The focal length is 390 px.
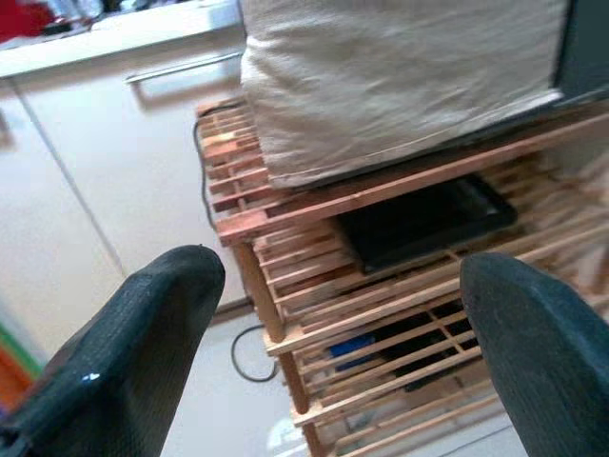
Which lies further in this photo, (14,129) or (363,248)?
(14,129)

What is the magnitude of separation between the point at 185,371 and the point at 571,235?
2.390 ft

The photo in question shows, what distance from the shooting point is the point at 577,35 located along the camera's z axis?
40.9 centimetres

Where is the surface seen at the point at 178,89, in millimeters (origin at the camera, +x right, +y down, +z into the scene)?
(-266, -288, 797)

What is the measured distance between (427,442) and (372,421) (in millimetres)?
121

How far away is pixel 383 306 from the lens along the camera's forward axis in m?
0.57

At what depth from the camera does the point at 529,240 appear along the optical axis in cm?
63.5

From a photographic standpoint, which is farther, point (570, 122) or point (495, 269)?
point (570, 122)

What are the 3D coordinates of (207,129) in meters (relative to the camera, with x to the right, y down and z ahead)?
(-0.180, -0.181, 0.701)

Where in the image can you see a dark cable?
[233,358]

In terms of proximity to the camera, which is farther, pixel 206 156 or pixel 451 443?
pixel 451 443

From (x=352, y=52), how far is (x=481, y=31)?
0.13 metres

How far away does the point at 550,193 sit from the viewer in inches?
28.69

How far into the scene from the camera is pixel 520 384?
0.08 meters

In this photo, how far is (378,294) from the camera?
57.8 cm

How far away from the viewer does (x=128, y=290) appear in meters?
0.07

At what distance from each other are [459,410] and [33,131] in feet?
3.48

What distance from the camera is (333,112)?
0.38 metres
